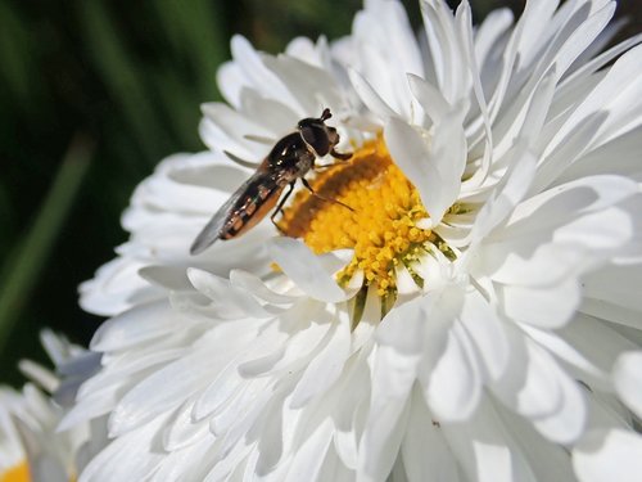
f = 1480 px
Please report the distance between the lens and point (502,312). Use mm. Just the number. 66
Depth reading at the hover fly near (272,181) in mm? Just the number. 78
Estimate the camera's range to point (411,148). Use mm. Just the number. 67
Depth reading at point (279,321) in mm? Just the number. 74
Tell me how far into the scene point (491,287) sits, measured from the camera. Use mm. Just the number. 68
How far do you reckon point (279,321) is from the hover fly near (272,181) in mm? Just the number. 8
